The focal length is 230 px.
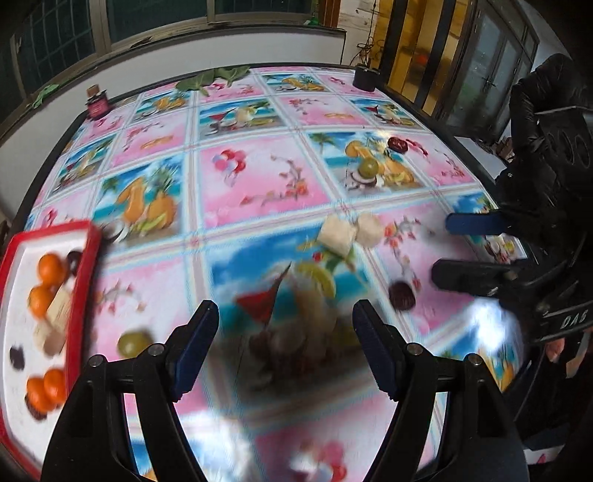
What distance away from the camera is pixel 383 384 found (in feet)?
0.219

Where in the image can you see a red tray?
[86, 260]

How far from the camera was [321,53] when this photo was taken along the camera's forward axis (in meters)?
1.027

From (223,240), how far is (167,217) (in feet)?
0.223

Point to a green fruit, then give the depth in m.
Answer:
[133,343], 0.123 m

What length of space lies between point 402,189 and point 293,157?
0.138m

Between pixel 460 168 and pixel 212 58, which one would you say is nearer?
pixel 460 168

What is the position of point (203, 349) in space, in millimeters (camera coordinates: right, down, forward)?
(-35, 45, 86)

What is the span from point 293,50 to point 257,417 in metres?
1.494

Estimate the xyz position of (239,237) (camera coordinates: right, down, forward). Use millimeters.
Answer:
(-40, -5, 197)

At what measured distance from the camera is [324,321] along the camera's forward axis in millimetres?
161

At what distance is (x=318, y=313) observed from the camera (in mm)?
164

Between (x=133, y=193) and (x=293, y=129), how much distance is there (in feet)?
0.750

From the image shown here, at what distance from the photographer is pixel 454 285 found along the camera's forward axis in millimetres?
96

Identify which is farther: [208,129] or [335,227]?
[208,129]

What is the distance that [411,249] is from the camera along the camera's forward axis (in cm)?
20.1

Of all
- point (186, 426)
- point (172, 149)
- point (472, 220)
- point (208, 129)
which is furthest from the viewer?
point (208, 129)

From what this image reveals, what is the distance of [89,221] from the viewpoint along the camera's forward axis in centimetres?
16.1

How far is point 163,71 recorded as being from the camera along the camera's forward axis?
0.823 metres
